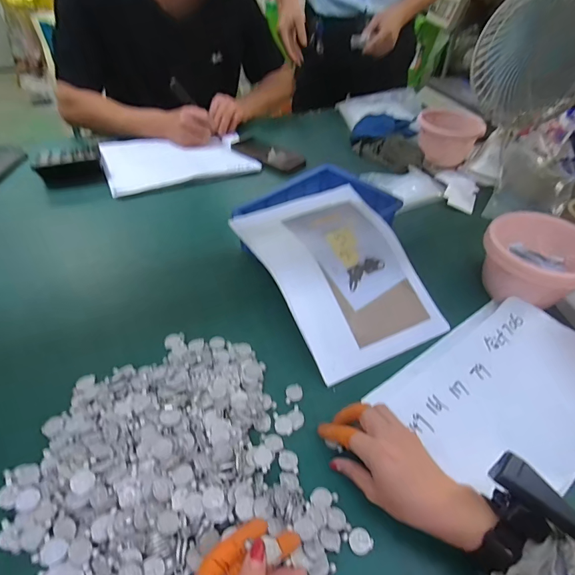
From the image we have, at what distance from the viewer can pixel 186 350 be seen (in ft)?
1.584

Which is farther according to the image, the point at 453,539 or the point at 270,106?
the point at 270,106

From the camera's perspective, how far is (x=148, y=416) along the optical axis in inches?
15.13

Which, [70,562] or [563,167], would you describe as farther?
[563,167]

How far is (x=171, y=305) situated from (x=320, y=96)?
1.249 m

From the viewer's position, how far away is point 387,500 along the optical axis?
1.030ft

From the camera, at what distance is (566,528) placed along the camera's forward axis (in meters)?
0.254

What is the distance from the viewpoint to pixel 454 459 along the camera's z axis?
0.384m

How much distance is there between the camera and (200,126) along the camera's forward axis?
89.5cm

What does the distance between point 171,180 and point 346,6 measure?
77.4 centimetres

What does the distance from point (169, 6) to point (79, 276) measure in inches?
24.92

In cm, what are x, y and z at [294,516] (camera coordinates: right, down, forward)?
(0.7, 21.4, 32.9)

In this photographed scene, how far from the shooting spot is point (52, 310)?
52.1cm

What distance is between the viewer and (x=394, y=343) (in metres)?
0.497

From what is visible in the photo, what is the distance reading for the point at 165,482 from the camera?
0.344m

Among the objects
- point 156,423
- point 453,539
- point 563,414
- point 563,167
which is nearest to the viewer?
point 453,539

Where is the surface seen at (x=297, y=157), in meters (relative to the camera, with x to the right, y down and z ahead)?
(0.026, -0.286, 0.877)

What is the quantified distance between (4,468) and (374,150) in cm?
88.9

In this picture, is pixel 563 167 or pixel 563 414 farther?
pixel 563 167

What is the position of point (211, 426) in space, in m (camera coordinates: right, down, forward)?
(-0.079, 0.148, 0.389)

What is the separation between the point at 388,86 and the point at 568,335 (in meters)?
1.218

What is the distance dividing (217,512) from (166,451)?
78 millimetres

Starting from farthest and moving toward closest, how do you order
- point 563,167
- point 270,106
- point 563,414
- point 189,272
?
point 270,106, point 563,167, point 189,272, point 563,414
